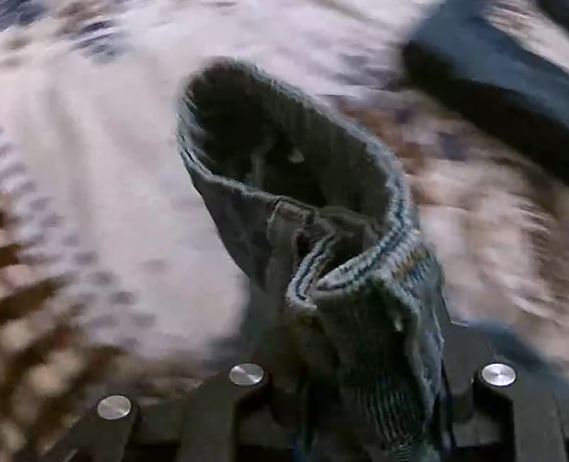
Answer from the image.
* **the point at (341,17) depth (from camera):** 543 millimeters
* **depth order the point at (366,38) vs the dark folded garment seen at (522,104) - farther:** the point at (366,38)
